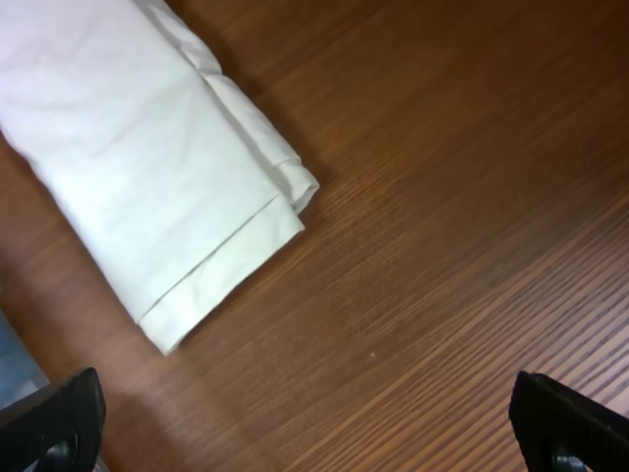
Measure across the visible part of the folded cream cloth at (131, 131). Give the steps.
Actual size ≈ 17.3 cm
Endpoints: (53, 196), (217, 61)
Size in the image = √((217 − 53)² + (196 − 61)²) = 212 px
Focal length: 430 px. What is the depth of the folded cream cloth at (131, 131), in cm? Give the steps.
Depth = focal length × actual size / size in the image = 430 × 17.3 / 212 = 35.1 cm
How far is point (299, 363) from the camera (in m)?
0.34
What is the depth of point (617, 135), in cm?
34.5
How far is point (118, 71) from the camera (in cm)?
35.0
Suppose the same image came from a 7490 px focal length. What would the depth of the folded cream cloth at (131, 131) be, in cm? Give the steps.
Depth = focal length × actual size / size in the image = 7490 × 17.3 / 212 = 611.2 cm
